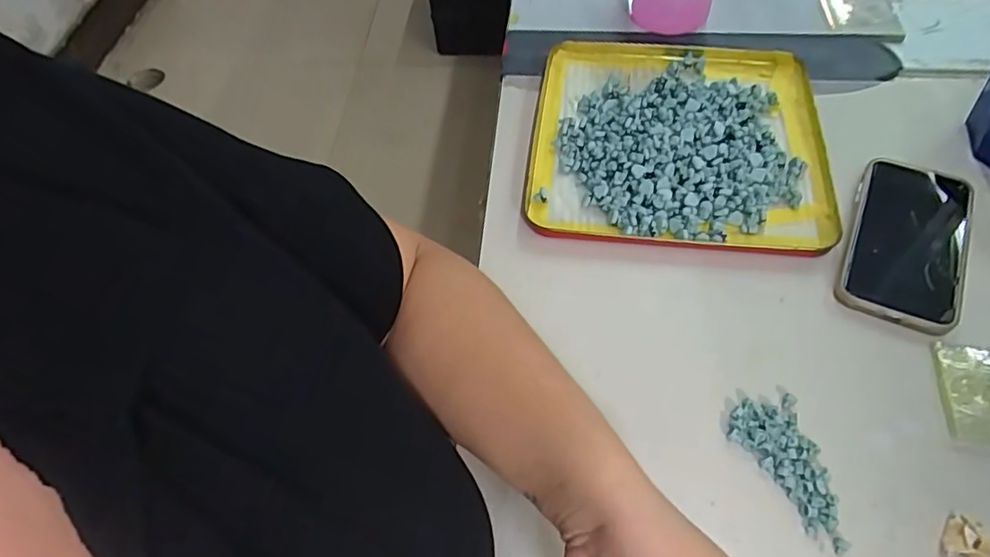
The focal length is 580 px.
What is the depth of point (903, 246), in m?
0.432
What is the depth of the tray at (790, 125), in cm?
49.8
